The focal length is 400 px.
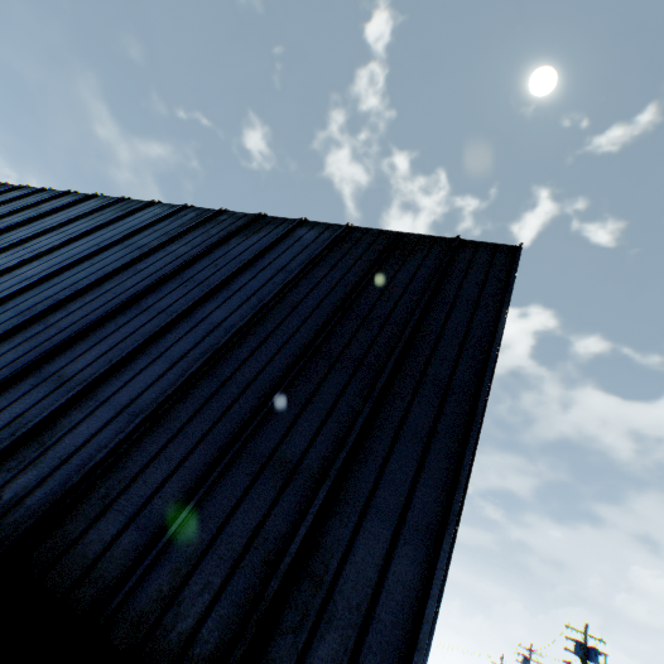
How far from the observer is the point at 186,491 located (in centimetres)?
496

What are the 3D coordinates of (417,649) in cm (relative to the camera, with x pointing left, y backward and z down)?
(-73, -345, 272)

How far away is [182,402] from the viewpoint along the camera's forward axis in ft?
20.3

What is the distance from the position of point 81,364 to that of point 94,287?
2.93m

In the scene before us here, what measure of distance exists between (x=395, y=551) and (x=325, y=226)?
8.71 meters

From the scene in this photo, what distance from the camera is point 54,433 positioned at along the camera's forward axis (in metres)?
5.87

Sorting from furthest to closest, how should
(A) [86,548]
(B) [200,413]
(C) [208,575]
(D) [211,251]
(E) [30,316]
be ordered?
(D) [211,251], (E) [30,316], (B) [200,413], (A) [86,548], (C) [208,575]

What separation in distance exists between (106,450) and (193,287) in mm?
4399

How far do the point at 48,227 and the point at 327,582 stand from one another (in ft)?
43.0

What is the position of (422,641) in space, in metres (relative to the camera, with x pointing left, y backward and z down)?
(-0.78, -3.49, 2.68)

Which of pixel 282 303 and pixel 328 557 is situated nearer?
pixel 328 557

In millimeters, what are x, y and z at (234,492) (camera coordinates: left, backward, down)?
(1178, -4895, 1943)

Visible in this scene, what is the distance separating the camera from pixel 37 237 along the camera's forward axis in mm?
12013

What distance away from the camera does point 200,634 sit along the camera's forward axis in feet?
12.4

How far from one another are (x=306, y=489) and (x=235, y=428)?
4.71 ft

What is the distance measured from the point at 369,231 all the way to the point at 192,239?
4.83 m

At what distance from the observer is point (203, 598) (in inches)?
158

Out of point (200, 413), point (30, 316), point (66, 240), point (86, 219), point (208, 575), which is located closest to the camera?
point (208, 575)

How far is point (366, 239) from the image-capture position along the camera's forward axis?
10.3 metres

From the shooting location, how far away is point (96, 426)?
593 cm

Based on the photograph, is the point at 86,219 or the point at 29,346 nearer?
the point at 29,346

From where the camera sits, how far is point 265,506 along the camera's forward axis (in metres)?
4.72
